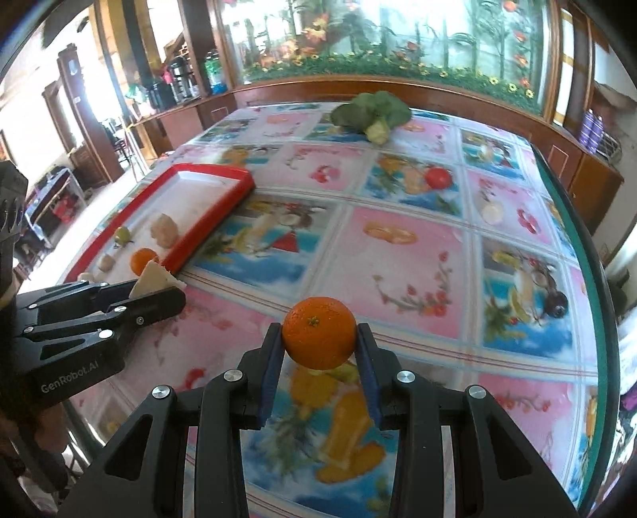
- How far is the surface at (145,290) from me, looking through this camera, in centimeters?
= 13.0
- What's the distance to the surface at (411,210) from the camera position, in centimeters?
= 25.2
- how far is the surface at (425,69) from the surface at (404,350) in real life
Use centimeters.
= 125.1
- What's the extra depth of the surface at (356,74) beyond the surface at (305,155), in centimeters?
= 57.4
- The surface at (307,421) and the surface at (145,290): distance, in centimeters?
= 13.7
